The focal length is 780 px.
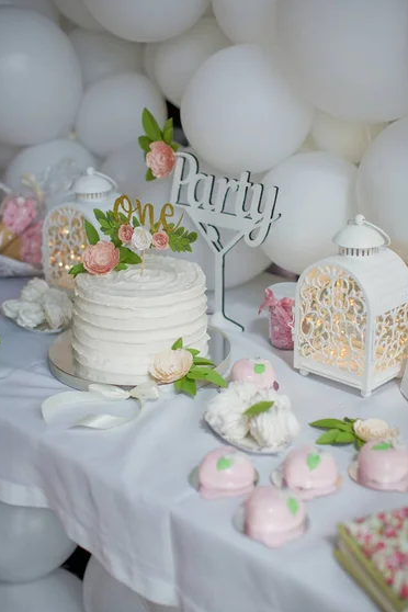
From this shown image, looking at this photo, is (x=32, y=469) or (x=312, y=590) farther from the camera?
(x=32, y=469)

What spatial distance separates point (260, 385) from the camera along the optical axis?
1578 millimetres

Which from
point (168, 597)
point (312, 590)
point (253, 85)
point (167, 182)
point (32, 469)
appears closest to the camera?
point (312, 590)

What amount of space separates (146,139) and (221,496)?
113 centimetres

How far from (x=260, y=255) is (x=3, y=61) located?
3.20 ft

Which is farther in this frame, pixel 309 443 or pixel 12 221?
pixel 12 221

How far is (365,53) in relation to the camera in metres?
1.59

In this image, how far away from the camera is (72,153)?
8.34 feet

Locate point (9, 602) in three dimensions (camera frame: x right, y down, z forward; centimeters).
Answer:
(-45, 68, 180)

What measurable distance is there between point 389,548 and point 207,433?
0.51 meters

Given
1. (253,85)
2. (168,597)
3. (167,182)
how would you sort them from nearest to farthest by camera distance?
(168,597) → (253,85) → (167,182)

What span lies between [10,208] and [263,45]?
3.04ft

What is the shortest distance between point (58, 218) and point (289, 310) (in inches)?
28.8

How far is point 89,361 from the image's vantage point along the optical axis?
1.64 m

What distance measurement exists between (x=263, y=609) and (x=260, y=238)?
3.17ft

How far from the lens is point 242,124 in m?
1.88

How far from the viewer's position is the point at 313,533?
1176mm

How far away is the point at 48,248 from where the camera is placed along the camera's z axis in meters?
2.23

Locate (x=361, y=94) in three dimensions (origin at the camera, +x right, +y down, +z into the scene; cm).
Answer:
(33, -45, 167)

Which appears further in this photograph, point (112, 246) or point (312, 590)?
point (112, 246)

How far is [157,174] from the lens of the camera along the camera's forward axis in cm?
203

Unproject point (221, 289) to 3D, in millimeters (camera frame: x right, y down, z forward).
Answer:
(44, -44, 2014)

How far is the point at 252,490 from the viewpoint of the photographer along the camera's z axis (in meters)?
1.25
